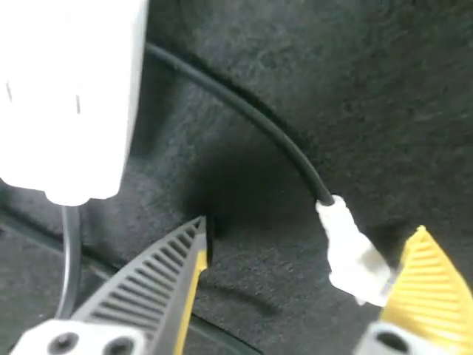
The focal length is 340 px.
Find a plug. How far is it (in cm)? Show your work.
Location: (360, 273)
Edge pixels: (330, 268), (369, 241)
Size in pixels = sqrt((369 - 330)**2 + (268 - 241)**2) = 47 px
True size ~ 1.6 cm
Depth = focal length * true size / size in pixels = 340 * 1.6 / 47 = 11.6 cm
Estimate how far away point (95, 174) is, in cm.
9.1
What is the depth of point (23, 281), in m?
0.13
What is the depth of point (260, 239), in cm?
12.3
